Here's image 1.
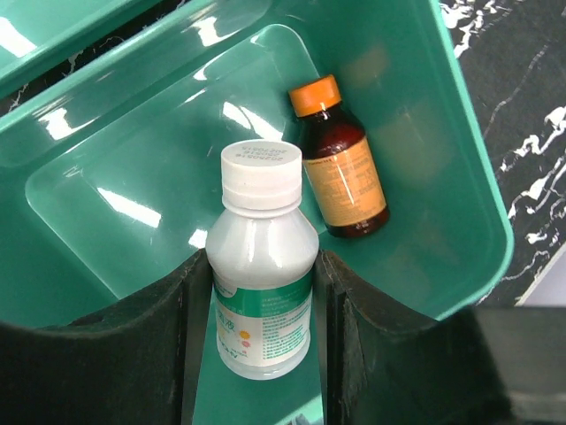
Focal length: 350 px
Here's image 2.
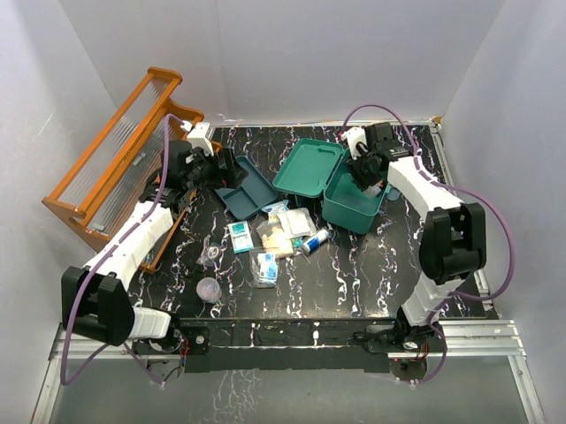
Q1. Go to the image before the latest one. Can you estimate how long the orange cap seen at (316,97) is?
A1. Measured end to end, the orange cap seen at (316,97) is approximately 27 mm.

